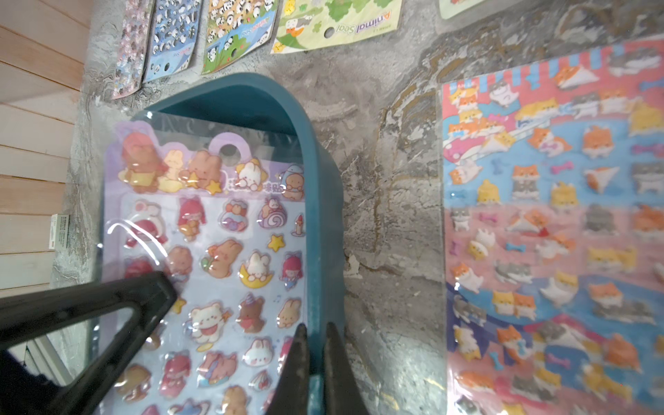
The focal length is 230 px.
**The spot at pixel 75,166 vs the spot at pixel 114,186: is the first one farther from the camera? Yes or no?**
Yes

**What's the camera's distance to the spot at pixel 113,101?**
0.35 metres

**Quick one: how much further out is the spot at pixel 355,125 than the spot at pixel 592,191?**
0.06 metres

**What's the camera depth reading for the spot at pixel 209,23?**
0.24 metres

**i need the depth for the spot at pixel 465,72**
0.12 metres

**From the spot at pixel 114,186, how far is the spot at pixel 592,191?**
0.21 metres

